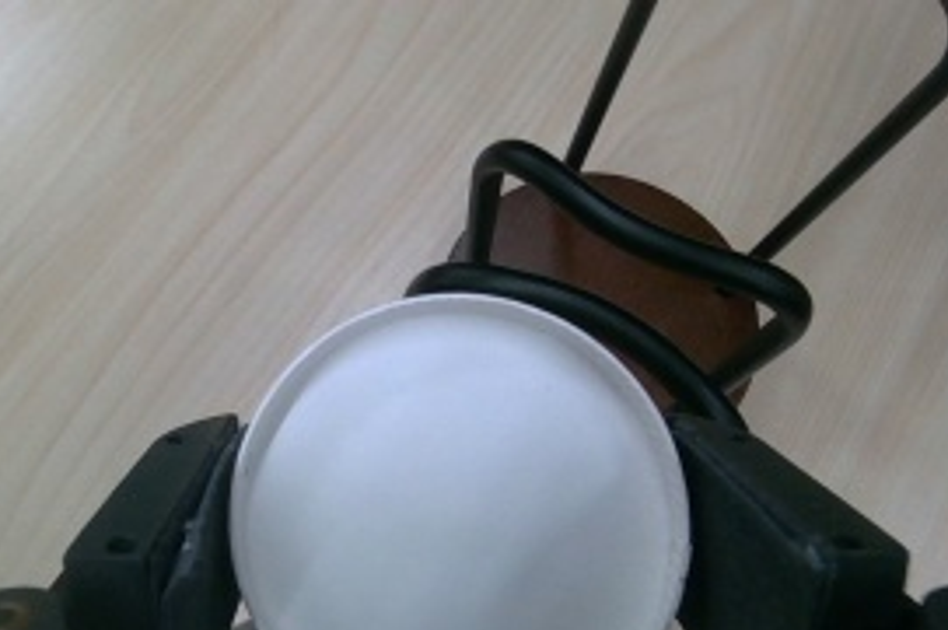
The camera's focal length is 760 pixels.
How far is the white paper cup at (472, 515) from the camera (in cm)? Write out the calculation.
Physical size ≈ 5.2 cm
Edge pixels: (256, 624), (663, 420)
Apparent size = √((663 − 256)² + (624 − 420)²) = 455 px
Distance = focal length × physical size ÷ apparent size = 760 × 5.2 ÷ 455 = 8.7 cm
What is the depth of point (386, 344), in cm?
9.0
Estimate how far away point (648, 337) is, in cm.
10.7
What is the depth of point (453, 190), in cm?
27.7
